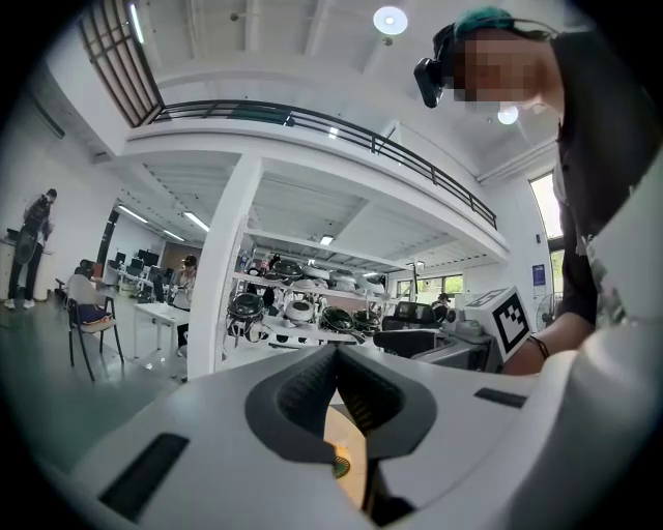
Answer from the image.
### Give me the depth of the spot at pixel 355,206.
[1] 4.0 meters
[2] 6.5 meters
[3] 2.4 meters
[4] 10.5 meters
3

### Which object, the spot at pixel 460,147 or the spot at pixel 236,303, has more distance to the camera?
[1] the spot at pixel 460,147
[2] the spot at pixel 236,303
1

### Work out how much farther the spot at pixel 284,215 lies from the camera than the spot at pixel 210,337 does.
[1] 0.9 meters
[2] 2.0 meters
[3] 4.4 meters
2

